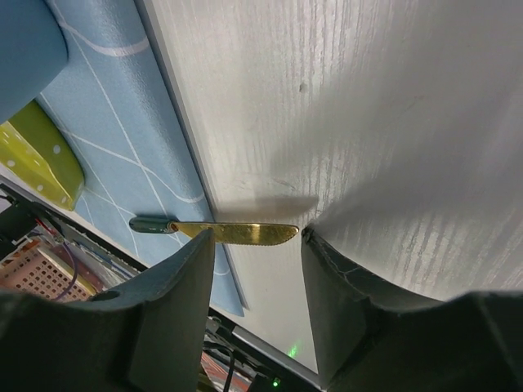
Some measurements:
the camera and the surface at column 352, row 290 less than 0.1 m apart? yes
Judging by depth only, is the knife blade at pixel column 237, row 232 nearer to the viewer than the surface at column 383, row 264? no
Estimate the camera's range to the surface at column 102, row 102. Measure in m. 0.17 m
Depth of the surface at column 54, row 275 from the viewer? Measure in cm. 104 cm
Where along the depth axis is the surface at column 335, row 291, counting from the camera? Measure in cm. 8 cm
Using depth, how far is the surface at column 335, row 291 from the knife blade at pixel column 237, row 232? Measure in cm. 10 cm
